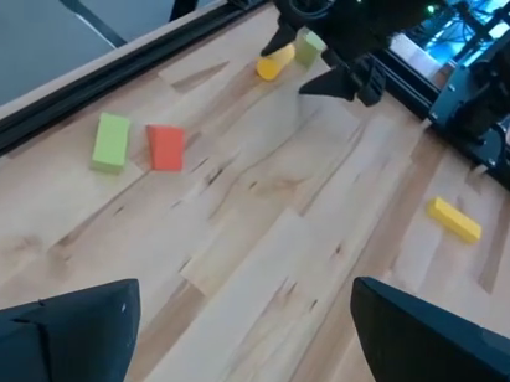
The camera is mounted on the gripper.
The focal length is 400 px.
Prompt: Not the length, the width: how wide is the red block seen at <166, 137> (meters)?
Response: around 0.03 meters

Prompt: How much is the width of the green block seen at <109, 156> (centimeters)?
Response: around 3 centimeters

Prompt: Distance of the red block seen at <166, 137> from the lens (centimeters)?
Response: around 42 centimeters

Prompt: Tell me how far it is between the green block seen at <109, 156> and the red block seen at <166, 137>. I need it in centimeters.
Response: around 7 centimeters

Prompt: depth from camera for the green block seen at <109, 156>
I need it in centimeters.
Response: around 38 centimeters

